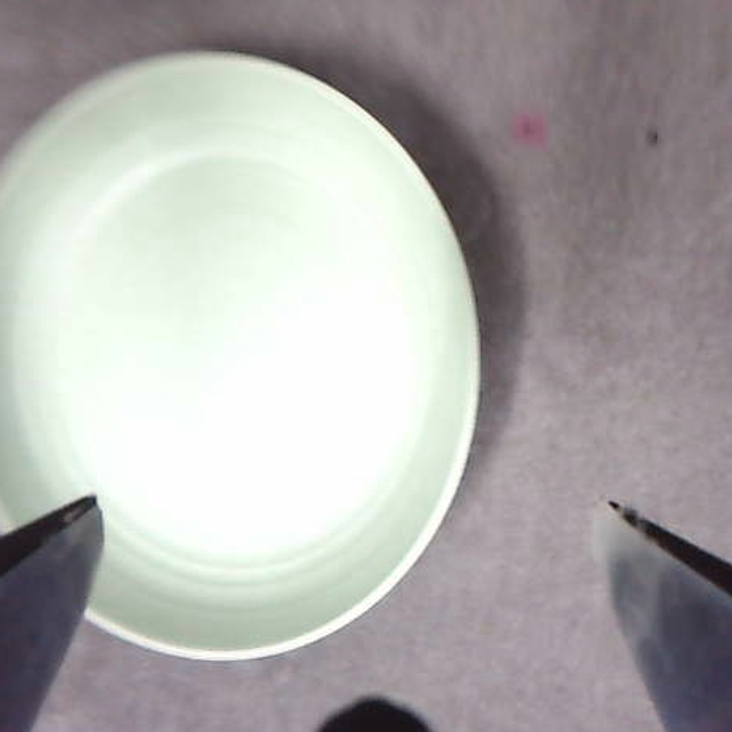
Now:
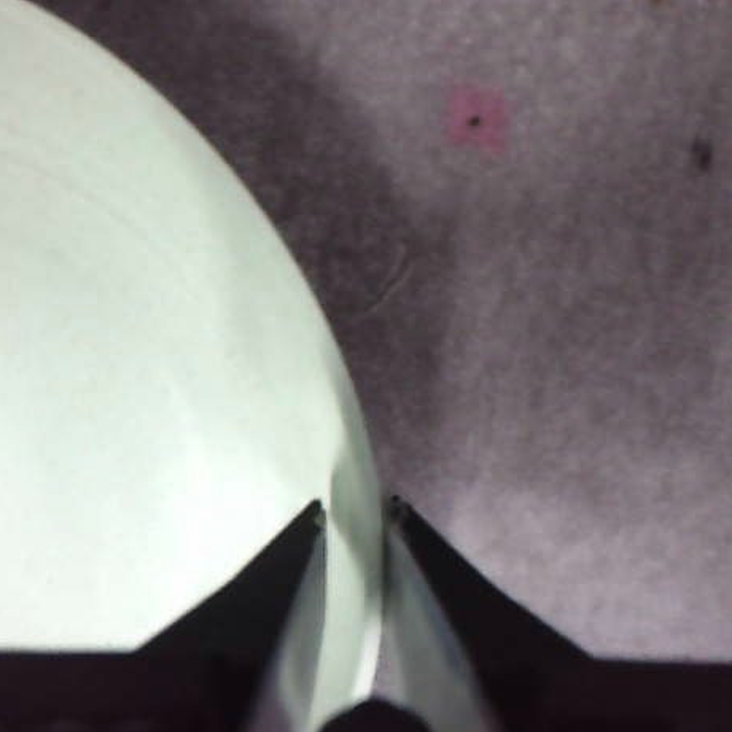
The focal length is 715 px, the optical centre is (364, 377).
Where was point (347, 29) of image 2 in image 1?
[457, 87]
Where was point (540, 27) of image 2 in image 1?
[560, 78]
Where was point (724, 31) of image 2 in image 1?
[658, 72]
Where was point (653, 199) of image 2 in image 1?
[627, 162]
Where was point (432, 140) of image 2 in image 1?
[503, 140]
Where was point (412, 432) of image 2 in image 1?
[493, 311]
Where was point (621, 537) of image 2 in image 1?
[624, 368]
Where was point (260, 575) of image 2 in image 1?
on the gripper
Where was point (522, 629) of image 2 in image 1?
on the gripper
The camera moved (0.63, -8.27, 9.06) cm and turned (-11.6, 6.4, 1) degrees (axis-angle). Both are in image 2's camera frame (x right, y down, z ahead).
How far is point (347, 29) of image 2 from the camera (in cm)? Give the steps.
In image 1: (457, 87)
Lens distortion: small
Corrected for the turn = (457, 87) rotated by (11.6, -6.4, -1) degrees = (375, -97)
Parallax in y = -97 - 29 = -126 px
Pixels from centre = -97 - 377 = -474 px
Depth = (focal length * move down - pixels from centre * move ahead) / parallax = (715 * (-8.27) - (-474) * 9.06) / (-126) = (-5913.05 - (-4294.44)) / (-126) = -1618.61 / (-126) = 12.8 cm
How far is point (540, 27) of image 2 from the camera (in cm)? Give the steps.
In image 1: (560, 78)
Lens distortion: small
Corrected for the turn = (560, 78) rotated by (11.6, -6.4, -1) degrees = (486, -103)
Parallax in y = -103 - 27 = -130 px
Pixels from centre = -103 - 377 = -480 px
Depth = (focal length * move down - pixels from centre * move ahead) / parallax = (715 * (-8.27) - (-480) * 9.06) / (-130) = (-5913.05 - (-4348.8)) / (-130) = -1564.25 / (-130) = 12.0 cm
